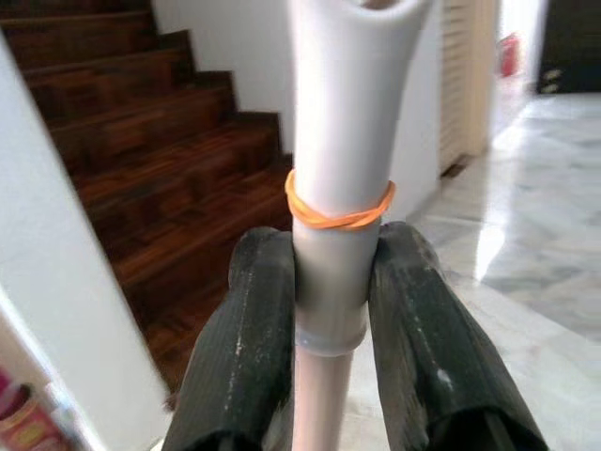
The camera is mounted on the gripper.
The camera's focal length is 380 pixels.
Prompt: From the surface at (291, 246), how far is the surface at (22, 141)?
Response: 0.585m

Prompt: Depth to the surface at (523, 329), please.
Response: 1.036m

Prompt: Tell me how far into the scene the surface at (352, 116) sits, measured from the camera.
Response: 0.066m

